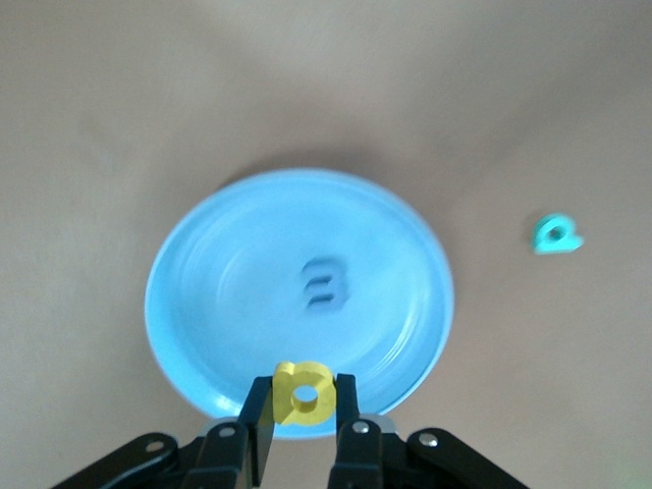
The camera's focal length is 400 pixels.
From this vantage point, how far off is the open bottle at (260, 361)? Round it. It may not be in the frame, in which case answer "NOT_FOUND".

NOT_FOUND

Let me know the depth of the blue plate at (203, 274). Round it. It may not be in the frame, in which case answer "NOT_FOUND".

26 centimeters

